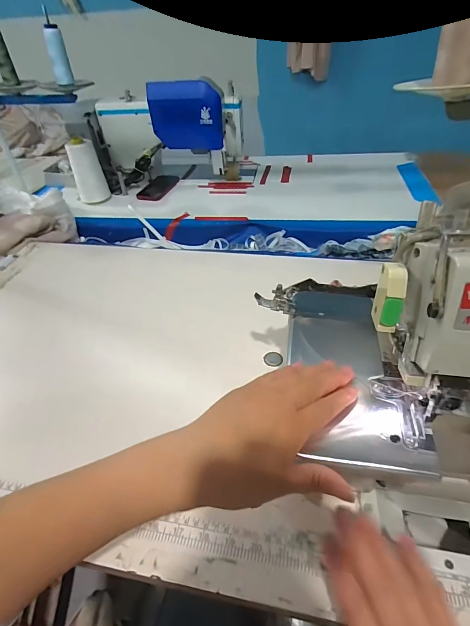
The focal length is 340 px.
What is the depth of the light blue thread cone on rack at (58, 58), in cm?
76.2
